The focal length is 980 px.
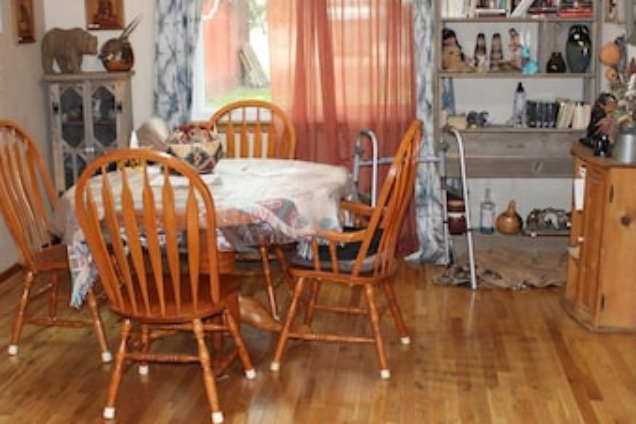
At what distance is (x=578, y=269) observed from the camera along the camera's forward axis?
4.82m

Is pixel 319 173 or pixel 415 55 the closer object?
pixel 319 173

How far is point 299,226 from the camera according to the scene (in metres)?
3.94

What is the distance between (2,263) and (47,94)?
3.81 ft

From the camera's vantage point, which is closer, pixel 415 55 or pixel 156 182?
pixel 156 182

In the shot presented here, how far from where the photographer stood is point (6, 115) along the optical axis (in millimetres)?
5631

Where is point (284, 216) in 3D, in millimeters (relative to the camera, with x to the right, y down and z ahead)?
(-134, 19, 3910)

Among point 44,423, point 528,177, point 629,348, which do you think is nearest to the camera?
point 44,423

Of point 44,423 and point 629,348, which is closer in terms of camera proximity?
point 44,423

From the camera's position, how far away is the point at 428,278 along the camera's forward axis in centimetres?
557

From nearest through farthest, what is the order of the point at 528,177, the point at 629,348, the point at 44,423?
the point at 44,423 < the point at 629,348 < the point at 528,177

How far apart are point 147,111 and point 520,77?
2.31 meters

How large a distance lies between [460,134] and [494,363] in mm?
1829

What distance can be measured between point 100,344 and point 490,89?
3.00 m

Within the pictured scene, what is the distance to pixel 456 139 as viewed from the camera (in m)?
5.65

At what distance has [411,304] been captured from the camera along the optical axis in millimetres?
5057

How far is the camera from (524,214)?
623 cm

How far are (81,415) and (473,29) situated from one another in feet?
11.6

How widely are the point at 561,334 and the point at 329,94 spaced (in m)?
2.24

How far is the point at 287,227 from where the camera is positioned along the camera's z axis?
3.91m

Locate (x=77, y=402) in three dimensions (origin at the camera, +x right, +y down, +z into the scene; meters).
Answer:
(-0.94, 0.75, 3.81)

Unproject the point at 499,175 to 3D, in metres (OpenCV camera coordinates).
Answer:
(1.06, -0.21, 5.74)

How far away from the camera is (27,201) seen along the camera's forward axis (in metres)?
4.48
